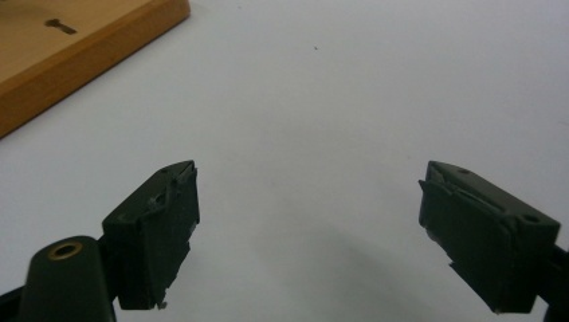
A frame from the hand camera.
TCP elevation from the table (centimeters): 3.1
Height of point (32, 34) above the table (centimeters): 2.1
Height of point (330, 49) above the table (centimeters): 0.0
